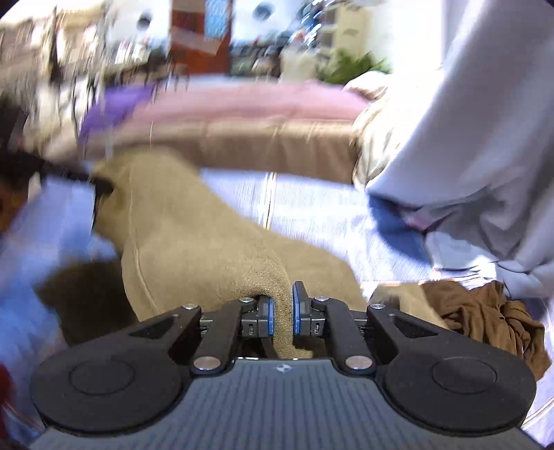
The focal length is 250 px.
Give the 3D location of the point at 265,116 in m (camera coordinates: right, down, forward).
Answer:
(-0.065, -0.415, 0.909)

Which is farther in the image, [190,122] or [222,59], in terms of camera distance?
[222,59]

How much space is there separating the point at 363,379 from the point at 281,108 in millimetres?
1033

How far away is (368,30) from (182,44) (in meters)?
3.58

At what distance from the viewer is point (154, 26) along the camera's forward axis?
3246 mm

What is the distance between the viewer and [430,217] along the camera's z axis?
42.3cm

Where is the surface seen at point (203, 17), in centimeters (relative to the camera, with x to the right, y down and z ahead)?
(-142.3, -372.2, 332.4)

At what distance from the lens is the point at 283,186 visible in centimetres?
52.5

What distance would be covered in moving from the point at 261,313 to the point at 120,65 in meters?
3.55

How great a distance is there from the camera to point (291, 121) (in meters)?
0.91

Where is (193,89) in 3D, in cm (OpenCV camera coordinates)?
(-48.9, -75.5, 121.6)

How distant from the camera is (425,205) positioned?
1.373 feet

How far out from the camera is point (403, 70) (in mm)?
1399

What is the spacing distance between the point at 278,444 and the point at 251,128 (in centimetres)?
93.5

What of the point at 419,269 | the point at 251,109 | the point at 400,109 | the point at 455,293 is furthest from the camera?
the point at 251,109

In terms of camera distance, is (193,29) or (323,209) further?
(193,29)

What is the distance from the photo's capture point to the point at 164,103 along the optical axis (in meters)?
1.00

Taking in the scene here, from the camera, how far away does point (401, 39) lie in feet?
4.33

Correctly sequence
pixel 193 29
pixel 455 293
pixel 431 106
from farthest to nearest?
pixel 193 29 → pixel 455 293 → pixel 431 106

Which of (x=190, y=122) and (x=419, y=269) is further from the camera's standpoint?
(x=190, y=122)

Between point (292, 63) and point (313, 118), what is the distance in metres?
1.61

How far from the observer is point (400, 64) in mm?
1415

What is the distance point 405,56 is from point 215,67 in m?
3.77
